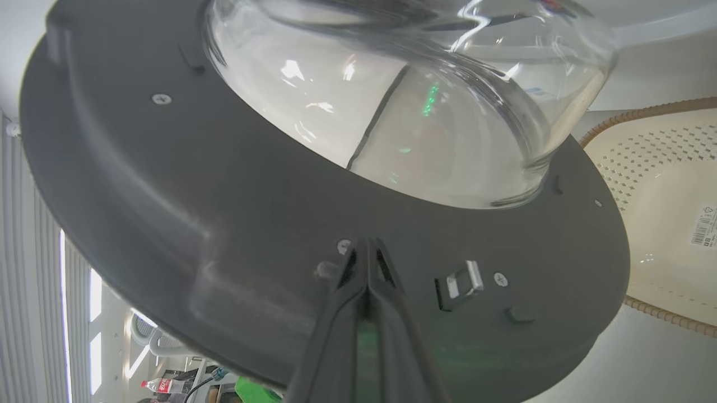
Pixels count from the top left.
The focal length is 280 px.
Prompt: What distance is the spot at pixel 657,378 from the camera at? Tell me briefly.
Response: Roughly 355 millimeters from the viewpoint.

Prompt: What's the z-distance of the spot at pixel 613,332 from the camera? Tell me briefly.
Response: The camera is 422 millimeters from the spot at pixel 613,332.

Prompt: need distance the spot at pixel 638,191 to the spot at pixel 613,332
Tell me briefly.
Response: About 226 millimeters apart.

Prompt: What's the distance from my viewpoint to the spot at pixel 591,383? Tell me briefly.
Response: I'd estimate 419 millimeters.

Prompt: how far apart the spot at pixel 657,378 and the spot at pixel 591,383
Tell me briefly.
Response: Roughly 90 millimeters.

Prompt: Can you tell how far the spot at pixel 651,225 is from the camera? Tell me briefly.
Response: That's 392 millimeters.

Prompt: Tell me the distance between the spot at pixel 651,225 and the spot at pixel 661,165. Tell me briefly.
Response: approx 91 millimeters

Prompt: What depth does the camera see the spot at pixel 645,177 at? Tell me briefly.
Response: 377 millimeters or so.

